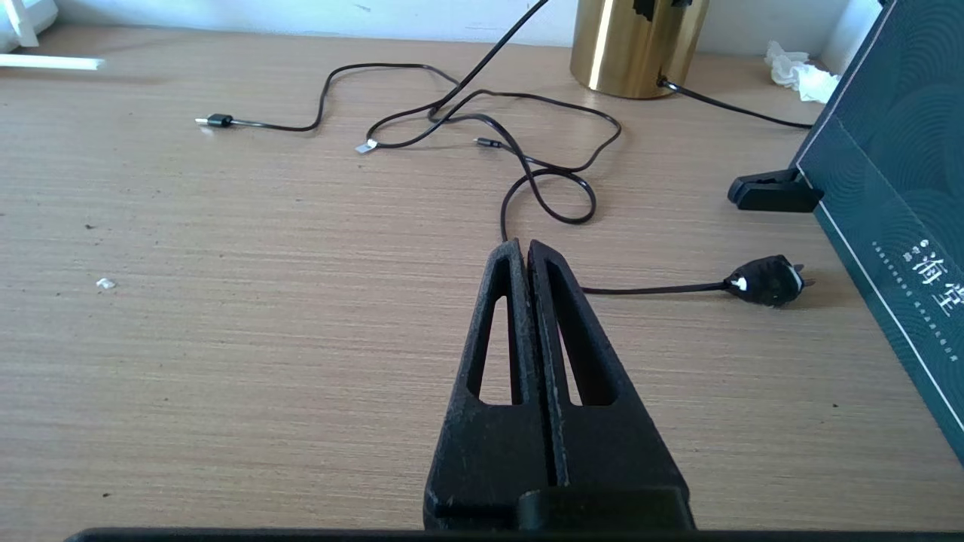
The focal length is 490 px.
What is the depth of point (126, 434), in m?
0.25
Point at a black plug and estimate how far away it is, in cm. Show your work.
Pixel: (768, 283)
Edges: (739, 297), (801, 264)
Apparent size = sqrt((801 - 739)^2 + (297 - 264)^2) = 70 px
Real size: about 5.0 cm
Depth = focal length * real size / apparent size = 490 * 5.0 / 70 = 35.0 cm
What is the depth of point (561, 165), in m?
0.42
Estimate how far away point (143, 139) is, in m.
0.43
